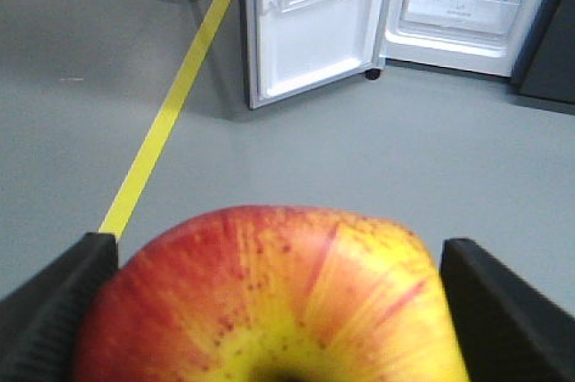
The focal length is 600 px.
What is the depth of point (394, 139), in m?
1.552
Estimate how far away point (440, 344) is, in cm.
9.3
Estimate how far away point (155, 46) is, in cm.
179.2
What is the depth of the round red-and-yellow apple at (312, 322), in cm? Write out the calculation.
True size ≈ 5.8 cm
Endpoints: (84, 322), (451, 322)
Size in the image = 451 - 84 = 367 px
Distance = focal length × true size / size in the image = 600 × 5.8 / 367 = 9.5 cm
